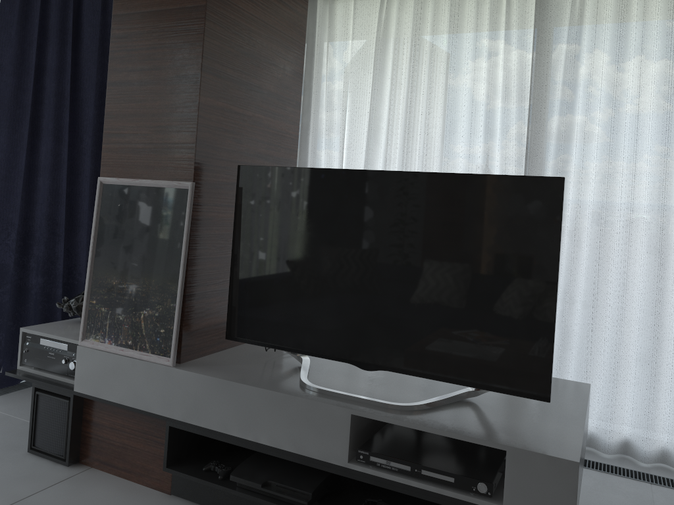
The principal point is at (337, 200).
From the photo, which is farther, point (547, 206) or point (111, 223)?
point (111, 223)

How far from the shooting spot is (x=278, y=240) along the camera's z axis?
224 cm

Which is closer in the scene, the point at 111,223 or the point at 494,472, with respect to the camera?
the point at 494,472

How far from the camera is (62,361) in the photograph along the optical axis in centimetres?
250

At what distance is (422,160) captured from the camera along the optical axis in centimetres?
341

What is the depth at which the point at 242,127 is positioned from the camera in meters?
2.52

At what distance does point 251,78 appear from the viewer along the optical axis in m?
2.56

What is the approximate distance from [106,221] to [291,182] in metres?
0.81

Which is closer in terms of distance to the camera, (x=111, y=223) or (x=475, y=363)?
(x=475, y=363)

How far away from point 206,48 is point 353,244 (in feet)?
3.14

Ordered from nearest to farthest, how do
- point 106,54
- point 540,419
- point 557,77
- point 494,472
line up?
point 494,472 < point 540,419 < point 557,77 < point 106,54

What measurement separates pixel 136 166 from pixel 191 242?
1.35 ft

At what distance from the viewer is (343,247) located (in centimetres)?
213

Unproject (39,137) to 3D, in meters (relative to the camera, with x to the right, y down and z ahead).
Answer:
(-1.78, -0.38, 3.48)

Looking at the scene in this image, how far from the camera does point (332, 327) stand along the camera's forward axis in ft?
6.99

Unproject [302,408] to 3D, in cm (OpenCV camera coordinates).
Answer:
(-12, 69, 194)

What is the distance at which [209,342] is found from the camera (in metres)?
2.39

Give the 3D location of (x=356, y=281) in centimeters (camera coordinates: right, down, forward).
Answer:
(7, 29, 210)

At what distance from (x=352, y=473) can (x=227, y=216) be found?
113 cm

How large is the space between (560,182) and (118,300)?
5.67ft

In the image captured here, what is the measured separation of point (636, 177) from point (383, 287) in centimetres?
164

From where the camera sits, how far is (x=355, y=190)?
6.93ft

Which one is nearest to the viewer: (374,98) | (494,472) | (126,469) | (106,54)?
(494,472)
